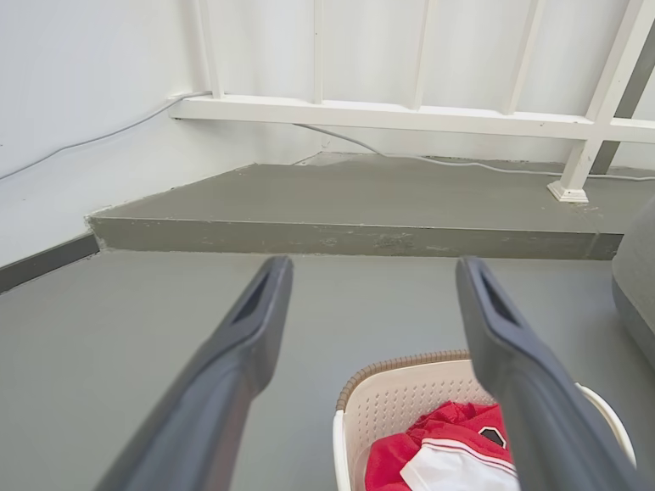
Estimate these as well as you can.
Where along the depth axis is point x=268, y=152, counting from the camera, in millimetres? 989 millimetres
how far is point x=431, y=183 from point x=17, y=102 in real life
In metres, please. 0.759 metres
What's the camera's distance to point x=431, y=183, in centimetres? 93.4 centimetres
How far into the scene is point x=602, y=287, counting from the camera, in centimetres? 77.0 centimetres
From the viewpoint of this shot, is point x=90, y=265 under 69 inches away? yes
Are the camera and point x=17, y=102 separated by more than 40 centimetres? yes
